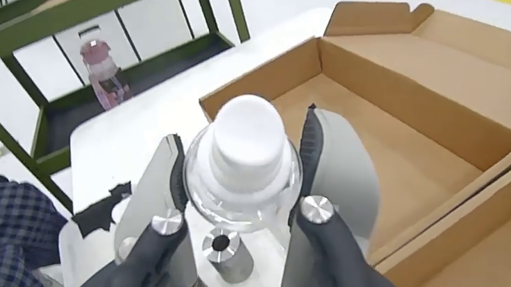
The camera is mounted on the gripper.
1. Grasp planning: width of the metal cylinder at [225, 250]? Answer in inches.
1.4in
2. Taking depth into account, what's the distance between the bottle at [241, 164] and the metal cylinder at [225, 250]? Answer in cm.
24.1cm
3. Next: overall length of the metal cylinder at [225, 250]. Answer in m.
0.060m
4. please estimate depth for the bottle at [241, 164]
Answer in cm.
9.0cm
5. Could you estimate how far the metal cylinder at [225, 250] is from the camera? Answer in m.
0.308m
